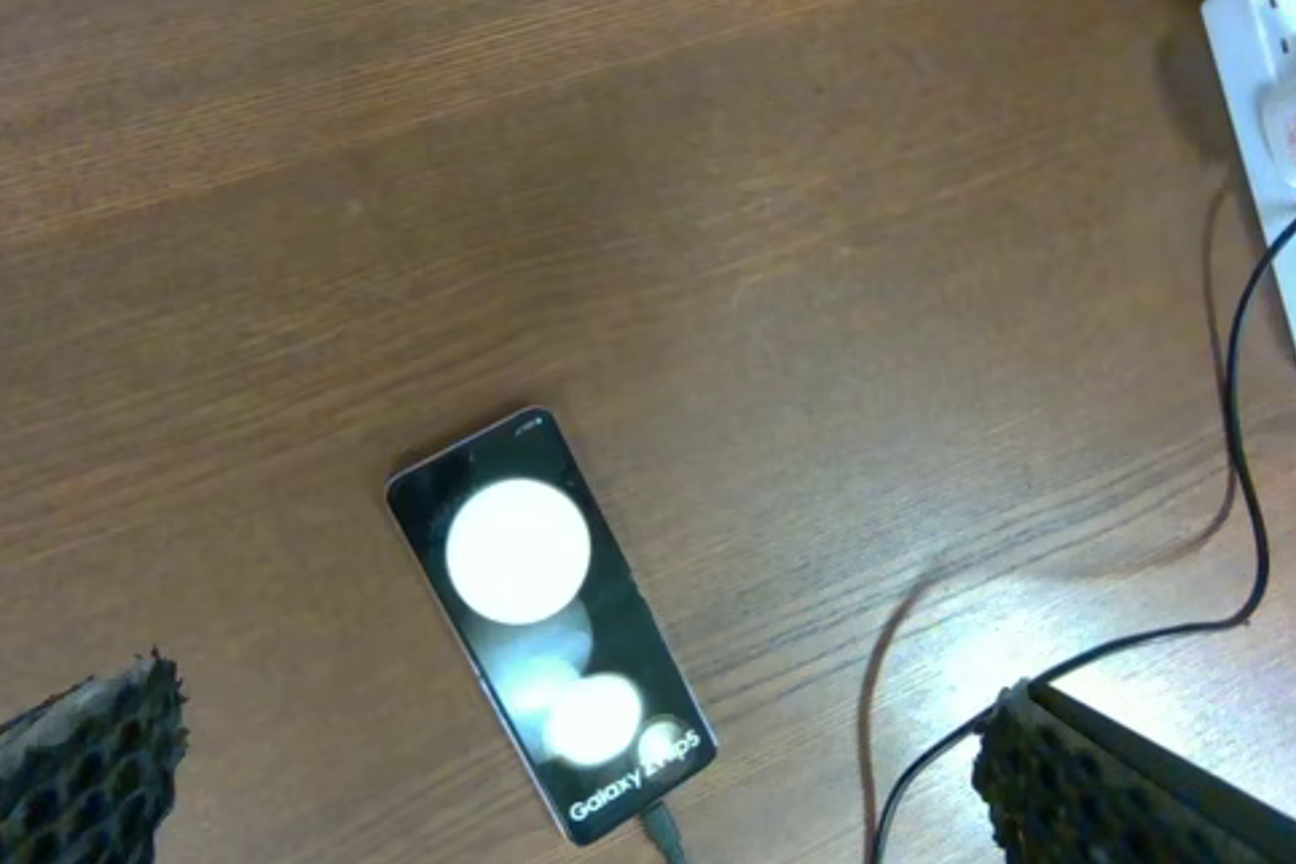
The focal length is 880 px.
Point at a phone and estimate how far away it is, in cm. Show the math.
Position in the image: (495, 505)
Opposite edges: (460, 441), (646, 804)
Size in pixels = sqrt((646 - 460)^2 + (804 - 441)^2) = 408 px
Actual size: about 16.3 cm
Distance = focal length * actual size / size in pixels = 880 * 16.3 / 408 = 35.2 cm
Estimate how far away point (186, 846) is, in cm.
31.0
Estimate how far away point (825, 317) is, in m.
0.380
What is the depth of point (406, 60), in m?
0.336
